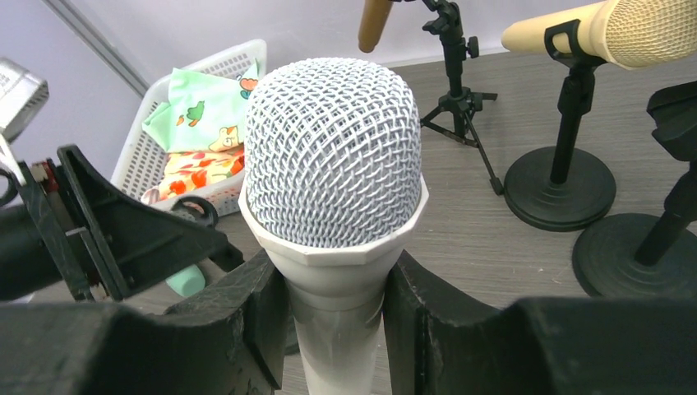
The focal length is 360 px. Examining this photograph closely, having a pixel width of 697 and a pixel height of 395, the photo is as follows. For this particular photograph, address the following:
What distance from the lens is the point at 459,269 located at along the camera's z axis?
40.0cm

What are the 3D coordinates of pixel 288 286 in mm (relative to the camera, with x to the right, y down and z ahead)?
(-17, 25, 107)

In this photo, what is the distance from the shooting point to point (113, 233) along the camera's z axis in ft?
0.743

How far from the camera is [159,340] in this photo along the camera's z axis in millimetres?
43

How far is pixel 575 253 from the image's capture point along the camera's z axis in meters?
0.359

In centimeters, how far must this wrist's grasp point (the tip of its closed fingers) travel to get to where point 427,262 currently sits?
29.2

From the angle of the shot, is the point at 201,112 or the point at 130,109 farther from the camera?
the point at 130,109

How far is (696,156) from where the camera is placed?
19.7cm

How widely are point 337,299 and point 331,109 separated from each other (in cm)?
5.3

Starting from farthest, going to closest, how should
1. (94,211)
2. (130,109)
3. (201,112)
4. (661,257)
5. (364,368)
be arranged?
(130,109)
(201,112)
(661,257)
(94,211)
(364,368)

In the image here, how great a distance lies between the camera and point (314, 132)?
74 millimetres

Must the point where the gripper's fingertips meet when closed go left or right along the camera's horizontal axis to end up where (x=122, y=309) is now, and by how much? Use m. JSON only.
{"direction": "left", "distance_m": 0.021}

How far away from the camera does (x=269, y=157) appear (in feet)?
0.261

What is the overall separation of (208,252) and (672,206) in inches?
13.41

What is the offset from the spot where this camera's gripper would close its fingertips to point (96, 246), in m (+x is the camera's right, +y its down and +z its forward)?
(-0.146, 0.009, 0.063)

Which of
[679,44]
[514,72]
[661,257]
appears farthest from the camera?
[514,72]

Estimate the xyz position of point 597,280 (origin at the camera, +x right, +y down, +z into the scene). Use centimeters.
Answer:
(24.1, 7.4, 33.4)

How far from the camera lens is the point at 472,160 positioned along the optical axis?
1.555ft

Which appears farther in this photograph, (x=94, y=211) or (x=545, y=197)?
(x=545, y=197)

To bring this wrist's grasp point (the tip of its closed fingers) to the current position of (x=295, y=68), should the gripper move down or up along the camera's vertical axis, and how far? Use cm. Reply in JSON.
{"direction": "up", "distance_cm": 4.9}

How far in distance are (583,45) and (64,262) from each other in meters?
0.357

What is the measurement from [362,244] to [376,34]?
43.7 centimetres

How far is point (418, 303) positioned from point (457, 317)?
0.013 metres

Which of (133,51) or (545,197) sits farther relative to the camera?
(133,51)

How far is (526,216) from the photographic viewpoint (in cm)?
39.6

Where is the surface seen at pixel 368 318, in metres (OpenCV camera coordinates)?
(0.008, 0.037, 0.113)

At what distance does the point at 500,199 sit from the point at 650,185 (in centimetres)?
15.1
